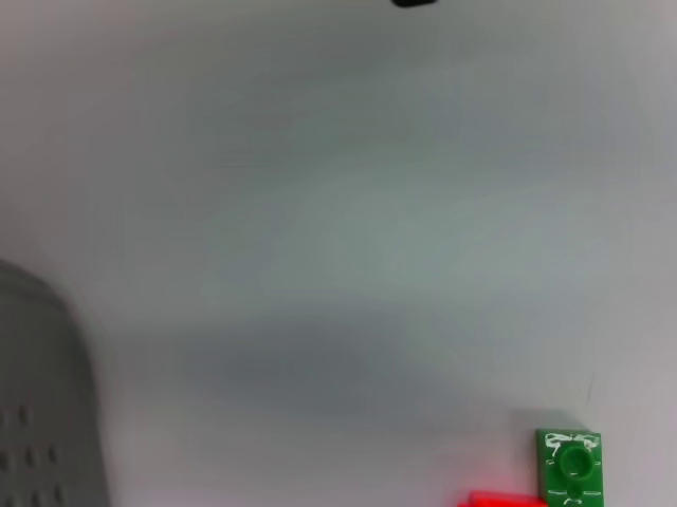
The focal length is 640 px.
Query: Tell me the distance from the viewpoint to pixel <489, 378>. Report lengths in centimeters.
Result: Somewhere near 19.3 cm.
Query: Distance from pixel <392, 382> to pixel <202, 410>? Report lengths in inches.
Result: Roughly 2.3 in.
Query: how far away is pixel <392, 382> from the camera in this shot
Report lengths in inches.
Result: About 7.7 in from the camera.
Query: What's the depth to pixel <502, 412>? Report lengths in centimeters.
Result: That's 19.1 cm.
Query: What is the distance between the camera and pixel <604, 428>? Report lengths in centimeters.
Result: That's 18.7 cm.
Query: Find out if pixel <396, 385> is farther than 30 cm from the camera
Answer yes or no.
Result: no
